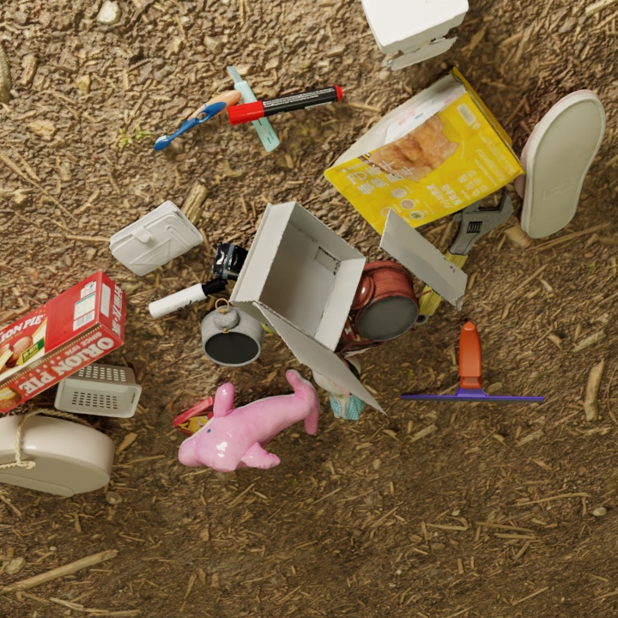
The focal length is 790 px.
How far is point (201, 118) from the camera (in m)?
0.986
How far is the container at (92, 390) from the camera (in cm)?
128.3
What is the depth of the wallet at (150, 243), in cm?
111.0
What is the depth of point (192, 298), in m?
1.179
